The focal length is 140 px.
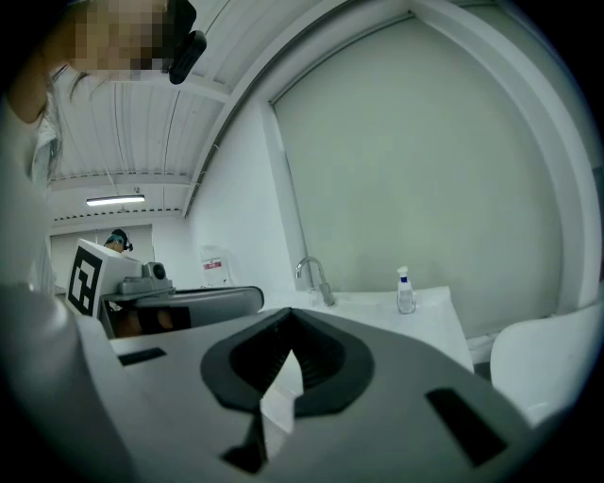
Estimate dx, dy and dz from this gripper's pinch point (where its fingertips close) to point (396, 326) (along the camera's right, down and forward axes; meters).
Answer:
(0.322, 0.227, 0.254)

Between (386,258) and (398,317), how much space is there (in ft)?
1.052

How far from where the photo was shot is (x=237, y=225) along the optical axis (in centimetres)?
133.0

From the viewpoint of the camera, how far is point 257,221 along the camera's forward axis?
1092mm

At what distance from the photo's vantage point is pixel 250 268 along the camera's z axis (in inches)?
48.29

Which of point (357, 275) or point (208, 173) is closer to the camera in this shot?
point (357, 275)

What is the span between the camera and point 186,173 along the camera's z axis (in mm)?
2102

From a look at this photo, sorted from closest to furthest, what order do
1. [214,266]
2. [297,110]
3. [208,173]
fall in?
[297,110]
[214,266]
[208,173]

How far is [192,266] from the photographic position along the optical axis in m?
3.242

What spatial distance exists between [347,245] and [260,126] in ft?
3.824

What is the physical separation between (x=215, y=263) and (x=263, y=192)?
39.10 inches

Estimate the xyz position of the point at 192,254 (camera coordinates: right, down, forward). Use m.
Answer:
(-2.830, 0.395, 3.289)

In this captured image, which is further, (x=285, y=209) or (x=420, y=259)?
(x=285, y=209)

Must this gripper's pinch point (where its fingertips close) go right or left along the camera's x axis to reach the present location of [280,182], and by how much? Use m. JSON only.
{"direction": "left", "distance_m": 0.117}

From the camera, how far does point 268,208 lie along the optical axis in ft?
3.237

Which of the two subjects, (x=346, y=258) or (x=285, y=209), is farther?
(x=285, y=209)

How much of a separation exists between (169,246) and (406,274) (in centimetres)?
446.7

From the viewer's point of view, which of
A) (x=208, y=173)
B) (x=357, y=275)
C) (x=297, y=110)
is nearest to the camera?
(x=357, y=275)

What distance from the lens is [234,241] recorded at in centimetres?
140.0

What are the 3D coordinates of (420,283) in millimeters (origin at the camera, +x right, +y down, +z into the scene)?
(581, 210, 541)

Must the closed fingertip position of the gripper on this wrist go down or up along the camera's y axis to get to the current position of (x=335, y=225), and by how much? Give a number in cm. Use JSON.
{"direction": "up", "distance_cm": 13.3}

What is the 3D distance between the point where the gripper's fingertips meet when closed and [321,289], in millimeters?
548

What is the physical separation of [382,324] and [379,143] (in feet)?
2.711

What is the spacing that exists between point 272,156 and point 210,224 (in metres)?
1.502

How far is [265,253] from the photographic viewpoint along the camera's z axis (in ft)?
3.453

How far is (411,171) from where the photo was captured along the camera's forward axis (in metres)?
0.532

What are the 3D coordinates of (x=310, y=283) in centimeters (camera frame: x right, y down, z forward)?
(8.7, 30.5, 96.0)
